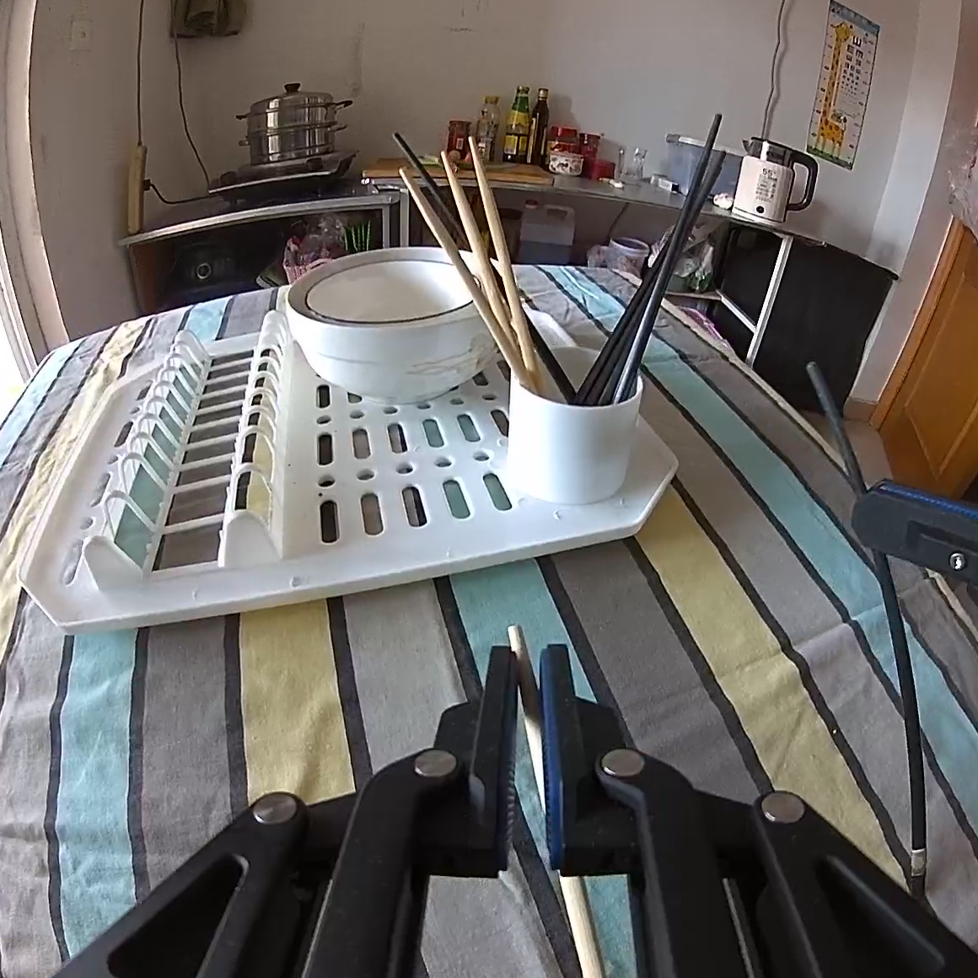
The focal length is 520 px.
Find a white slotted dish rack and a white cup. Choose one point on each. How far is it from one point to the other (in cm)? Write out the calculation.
White slotted dish rack: at (226, 481), depth ≈ 26.7 cm
White cup: at (567, 454), depth ≈ 25.1 cm
Offset in the image plane ≈ 19.5 cm
Depth offset = 26.7 - 25.1 = 1.6 cm
Distance = √(offset in the image plane² + depth offset²) = √(19.5² + 1.6²) = 19.6 cm
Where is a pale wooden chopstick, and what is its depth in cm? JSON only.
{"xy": [507, 344], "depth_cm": 23.6}
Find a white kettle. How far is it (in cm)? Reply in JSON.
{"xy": [765, 188], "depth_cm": 101.1}
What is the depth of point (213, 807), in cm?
15.3
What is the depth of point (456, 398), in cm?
34.6
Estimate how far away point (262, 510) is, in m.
0.24
